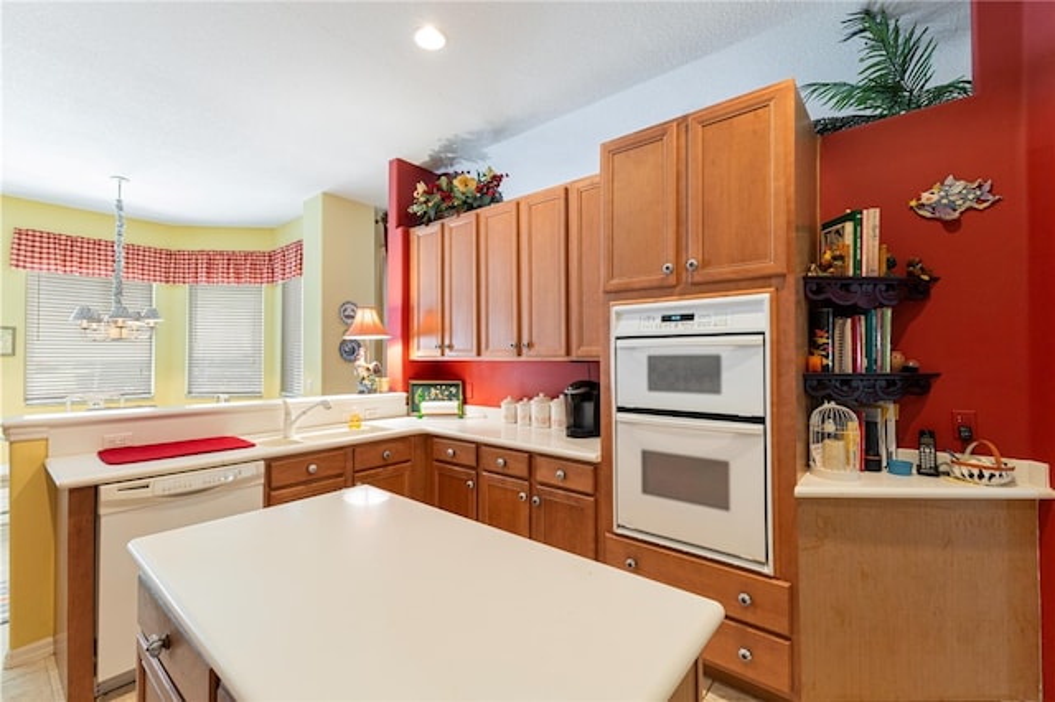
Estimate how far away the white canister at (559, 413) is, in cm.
291.0
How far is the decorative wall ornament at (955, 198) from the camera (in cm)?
186.1
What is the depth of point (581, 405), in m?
2.69
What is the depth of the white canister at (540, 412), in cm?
299.6
